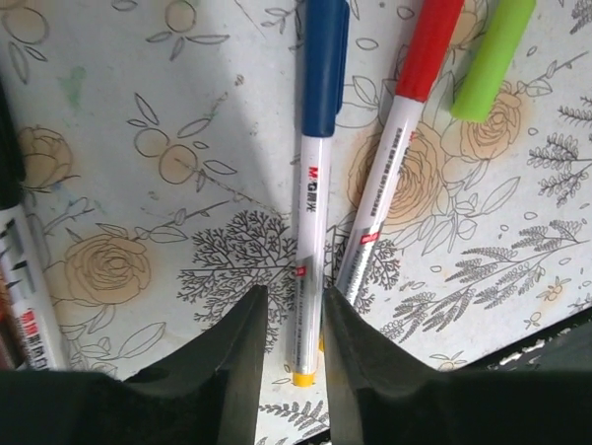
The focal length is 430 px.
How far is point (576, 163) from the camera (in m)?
0.18
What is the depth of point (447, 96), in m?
0.15
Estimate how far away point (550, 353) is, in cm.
22.1
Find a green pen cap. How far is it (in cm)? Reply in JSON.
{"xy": [503, 35], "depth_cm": 13.7}
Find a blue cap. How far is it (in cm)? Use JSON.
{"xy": [321, 99], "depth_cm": 12.7}
